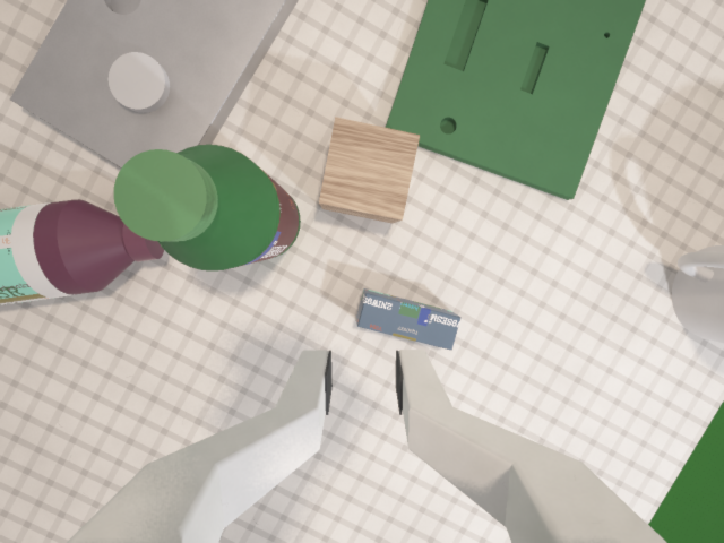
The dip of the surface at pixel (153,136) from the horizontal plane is 0 degrees.
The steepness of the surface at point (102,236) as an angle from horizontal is 34 degrees.
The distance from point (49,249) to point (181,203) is 0.169 metres.
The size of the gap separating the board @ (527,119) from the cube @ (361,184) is 0.007 metres.
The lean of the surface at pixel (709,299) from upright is 0 degrees.
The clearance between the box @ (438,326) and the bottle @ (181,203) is 0.063 metres.
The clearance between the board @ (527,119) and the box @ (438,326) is 0.110 metres.
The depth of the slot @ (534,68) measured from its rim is 0.005 metres.
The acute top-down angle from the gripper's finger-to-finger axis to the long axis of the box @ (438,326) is 15 degrees.
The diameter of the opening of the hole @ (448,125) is 0.012 metres.
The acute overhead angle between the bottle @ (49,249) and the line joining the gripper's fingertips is 8 degrees.
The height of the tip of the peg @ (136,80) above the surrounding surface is 0.008 metres.
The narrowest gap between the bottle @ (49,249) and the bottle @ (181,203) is 0.038 metres.
